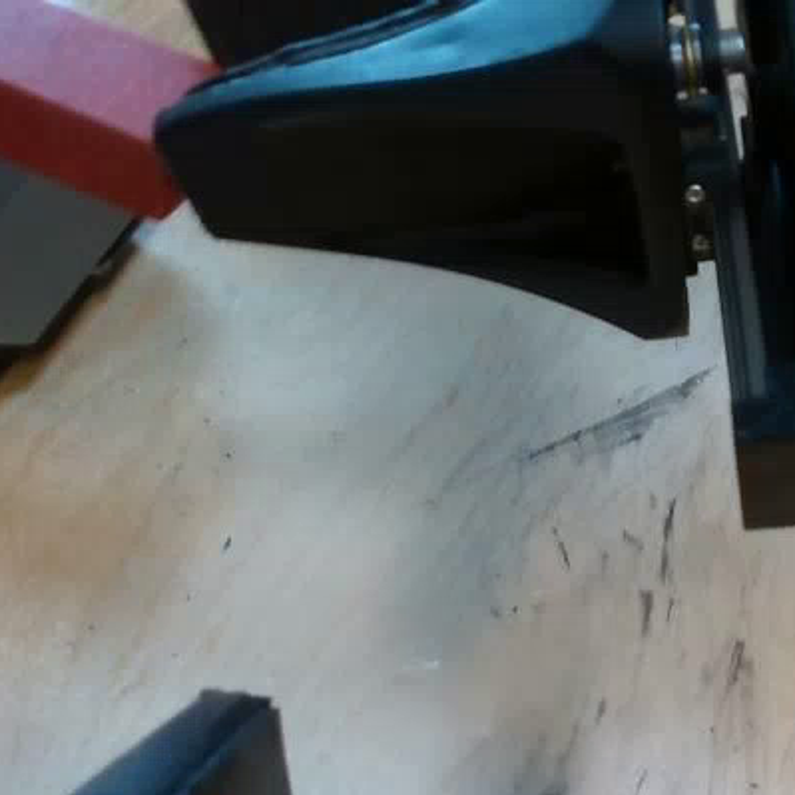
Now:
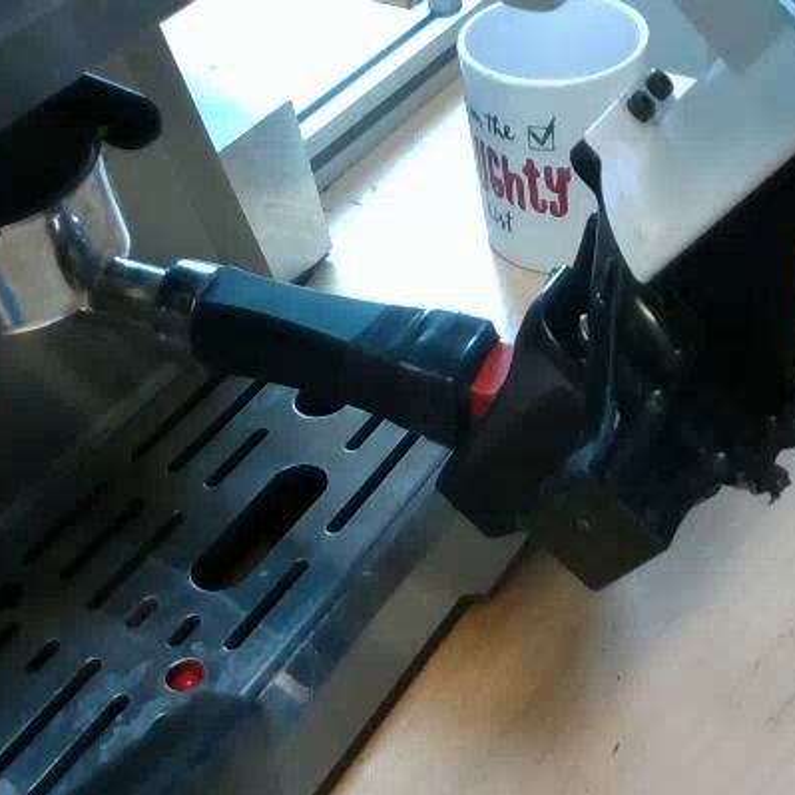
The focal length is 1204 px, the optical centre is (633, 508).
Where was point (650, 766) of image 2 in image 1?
[274, 563]
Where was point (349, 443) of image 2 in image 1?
out of view
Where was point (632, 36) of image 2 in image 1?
out of view
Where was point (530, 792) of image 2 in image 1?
[110, 602]
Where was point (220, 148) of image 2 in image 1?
out of view
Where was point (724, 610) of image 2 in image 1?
[366, 373]
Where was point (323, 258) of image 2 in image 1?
out of view
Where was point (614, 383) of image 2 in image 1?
moved
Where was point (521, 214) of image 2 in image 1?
out of view
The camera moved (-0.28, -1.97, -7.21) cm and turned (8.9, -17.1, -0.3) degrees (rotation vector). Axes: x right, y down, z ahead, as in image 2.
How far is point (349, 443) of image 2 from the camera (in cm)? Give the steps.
Match in image 1: out of view, so can't triangulate
Estimated depth: about 40.5 cm
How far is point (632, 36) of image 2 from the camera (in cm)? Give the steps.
Match in image 1: out of view, so can't triangulate
Estimated depth: about 52.2 cm
